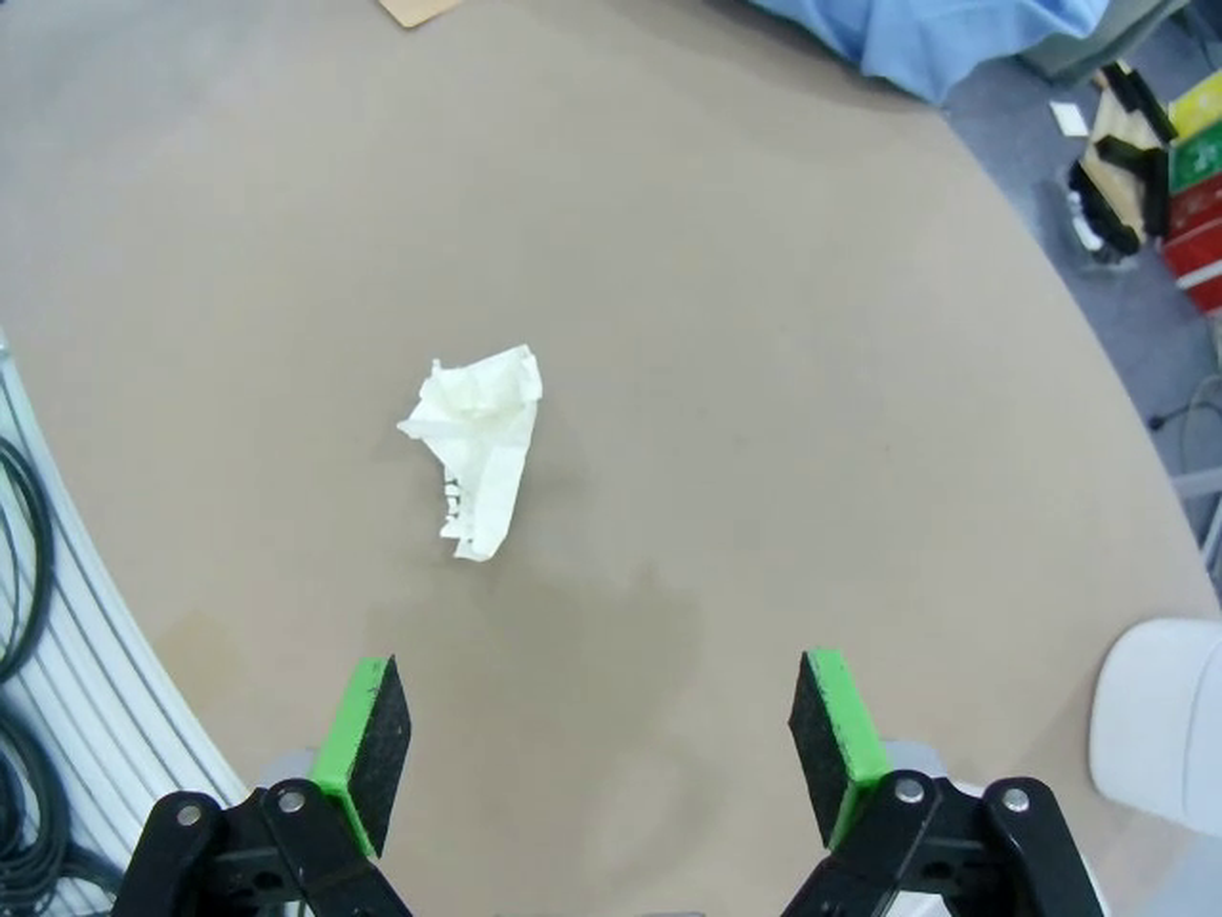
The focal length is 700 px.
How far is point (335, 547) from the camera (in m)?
0.32
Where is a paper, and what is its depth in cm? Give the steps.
Location: (478, 409)
Edges: (399, 428), (523, 459)
Size in the image = √((523 - 399)² + (459 - 428)²) = 128 px
True size ≈ 6.0 cm
Distance from the camera = focal length · true size / size in the image = 700 · 6.0 / 128 = 32.8 cm
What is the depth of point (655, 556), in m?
0.34
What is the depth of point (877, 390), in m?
0.37
